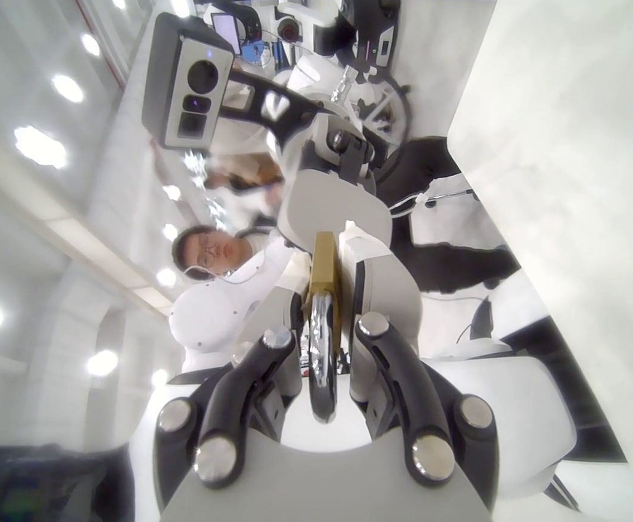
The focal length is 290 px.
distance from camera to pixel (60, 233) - 386 centimetres
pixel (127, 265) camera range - 432 centimetres
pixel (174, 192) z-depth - 493 centimetres
